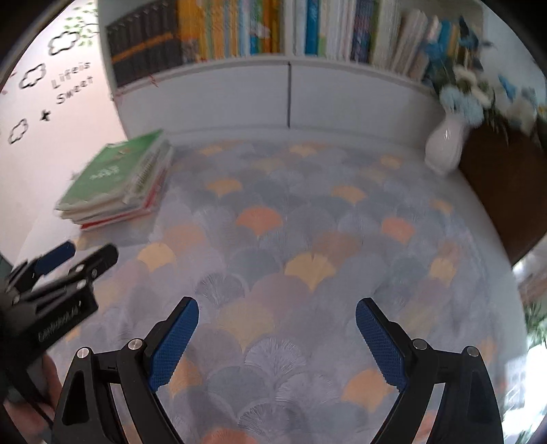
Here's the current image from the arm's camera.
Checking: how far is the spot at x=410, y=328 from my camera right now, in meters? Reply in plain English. The camera is separated from the spot at x=410, y=328 by 0.18 meters.
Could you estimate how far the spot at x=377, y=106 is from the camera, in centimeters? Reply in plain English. From the lens, the spot at x=377, y=106 is about 38 centimeters away.
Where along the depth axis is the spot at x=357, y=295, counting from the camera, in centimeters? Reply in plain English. From the lens, the spot at x=357, y=295 is about 21 centimeters away.
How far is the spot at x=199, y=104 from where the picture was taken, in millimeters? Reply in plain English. From the lens, the spot at x=199, y=104 is about 415 millimeters away.
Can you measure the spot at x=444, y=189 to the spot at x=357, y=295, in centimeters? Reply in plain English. The direct distance between the spot at x=444, y=189 and the spot at x=357, y=295 works out to 35 centimeters.
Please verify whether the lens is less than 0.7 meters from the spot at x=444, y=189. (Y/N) Y
